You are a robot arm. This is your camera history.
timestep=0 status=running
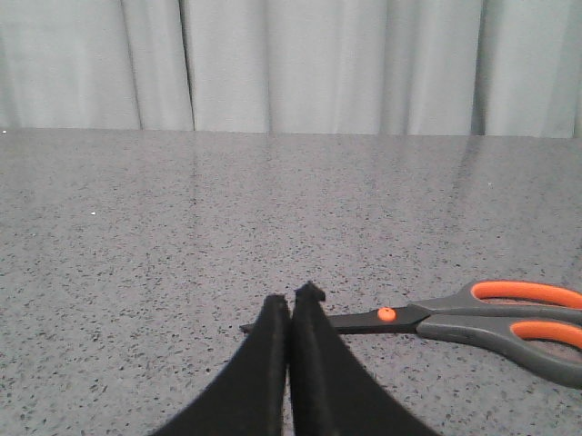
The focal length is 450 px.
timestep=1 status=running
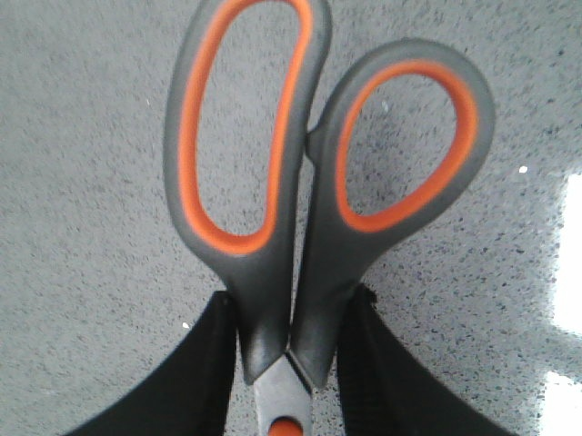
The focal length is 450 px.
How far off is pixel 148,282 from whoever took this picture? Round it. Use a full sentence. The depth at pixel 148,282 is 35 cm.
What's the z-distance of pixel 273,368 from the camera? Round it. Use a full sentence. From the lens, pixel 273,368 is about 11 cm away.
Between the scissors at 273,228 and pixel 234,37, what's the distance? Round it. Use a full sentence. Measured in 3D, the distance from the scissors at 273,228 to pixel 234,37 is 26 cm.
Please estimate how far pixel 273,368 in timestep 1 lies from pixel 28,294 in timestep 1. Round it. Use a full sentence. The real-world distance between pixel 273,368 in timestep 1 and pixel 28,294 in timestep 1 is approximately 36 cm.
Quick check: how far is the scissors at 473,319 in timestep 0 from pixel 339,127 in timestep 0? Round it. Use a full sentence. The distance separating the scissors at 473,319 in timestep 0 and pixel 339,127 in timestep 0 is roughly 41 cm.
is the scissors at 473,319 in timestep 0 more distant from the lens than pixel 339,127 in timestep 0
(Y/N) N
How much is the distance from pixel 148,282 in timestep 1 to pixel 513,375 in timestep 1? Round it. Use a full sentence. Measured in 3D, the distance from pixel 148,282 in timestep 1 to pixel 513,375 in timestep 1 is 26 cm.
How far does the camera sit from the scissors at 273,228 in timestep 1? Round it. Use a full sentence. The distance between the lens and the scissors at 273,228 in timestep 1 is 11 cm.
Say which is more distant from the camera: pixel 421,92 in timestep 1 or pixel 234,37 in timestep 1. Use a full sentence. Between pixel 234,37 in timestep 1 and pixel 421,92 in timestep 1, the one that lies farther from the camera is pixel 234,37 in timestep 1.
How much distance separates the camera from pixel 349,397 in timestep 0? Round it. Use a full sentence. The distance between the lens and pixel 349,397 in timestep 0 is 7 cm.
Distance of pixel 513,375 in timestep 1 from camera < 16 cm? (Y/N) N
